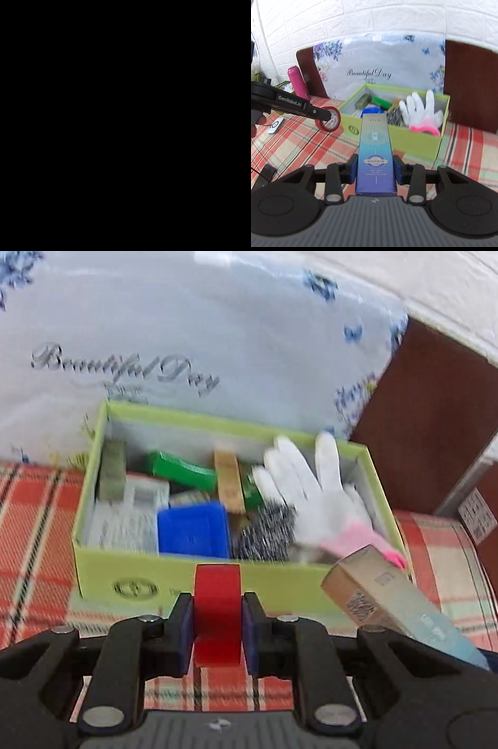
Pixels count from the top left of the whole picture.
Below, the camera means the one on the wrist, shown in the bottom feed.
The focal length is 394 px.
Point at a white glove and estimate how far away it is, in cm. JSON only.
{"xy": [309, 487], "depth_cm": 36.9}
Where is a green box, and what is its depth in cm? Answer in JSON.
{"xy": [171, 580], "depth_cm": 28.7}
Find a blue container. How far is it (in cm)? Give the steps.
Pixel: (192, 529)
Edge pixels: (157, 534), (229, 529)
Apparent size = √((229 − 157)² + (534 − 529)²) = 72 px
Actual size ≈ 5.5 cm
Depth = focal length × actual size / apparent size = 394 × 5.5 / 72 = 30.1 cm
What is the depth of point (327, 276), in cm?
28.1
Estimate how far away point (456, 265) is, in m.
0.271
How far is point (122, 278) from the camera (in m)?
0.262
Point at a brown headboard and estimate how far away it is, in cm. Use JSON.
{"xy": [435, 423], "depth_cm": 39.3}
